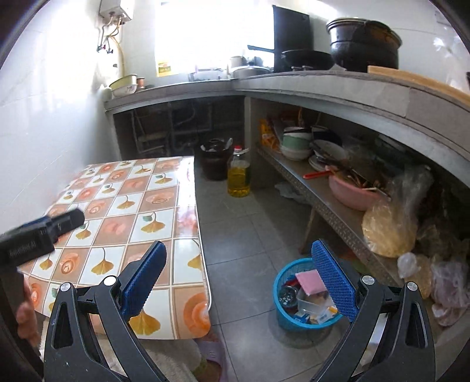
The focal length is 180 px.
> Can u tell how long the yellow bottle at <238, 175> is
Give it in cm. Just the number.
35.5
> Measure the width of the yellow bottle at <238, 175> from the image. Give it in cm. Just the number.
15.3
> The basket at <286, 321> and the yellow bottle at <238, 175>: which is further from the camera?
yellow bottle
